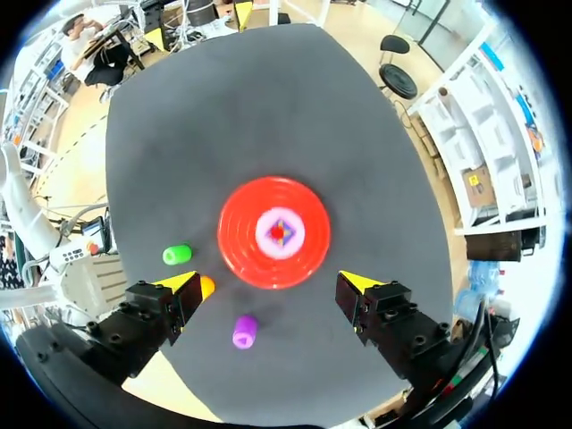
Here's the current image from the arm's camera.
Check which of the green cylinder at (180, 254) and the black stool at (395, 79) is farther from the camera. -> the black stool
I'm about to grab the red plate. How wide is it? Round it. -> about 0.17m
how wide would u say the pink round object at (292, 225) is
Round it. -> about 0.07m
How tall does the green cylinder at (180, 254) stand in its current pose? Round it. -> about 0.05m
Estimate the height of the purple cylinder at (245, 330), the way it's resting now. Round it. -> about 0.05m
